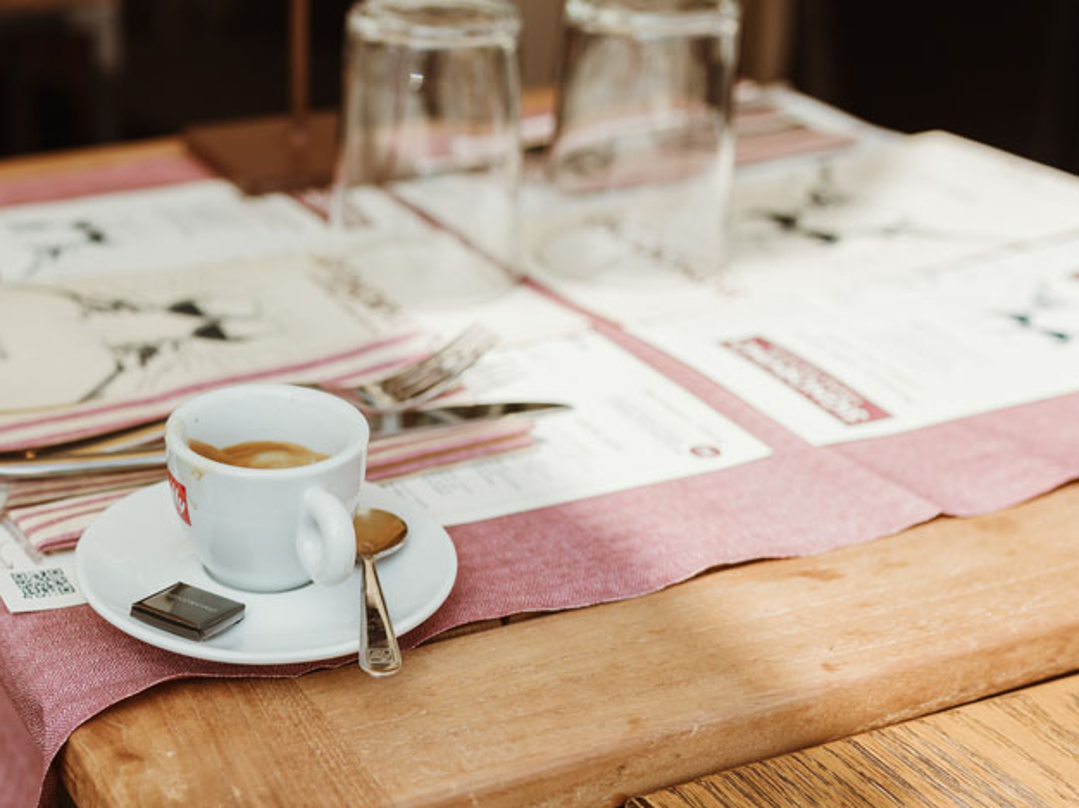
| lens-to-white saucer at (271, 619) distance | 70 centimeters |
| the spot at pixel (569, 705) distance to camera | 68 centimeters |
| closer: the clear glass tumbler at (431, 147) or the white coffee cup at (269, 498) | The white coffee cup |
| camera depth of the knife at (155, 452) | 79 centimeters |
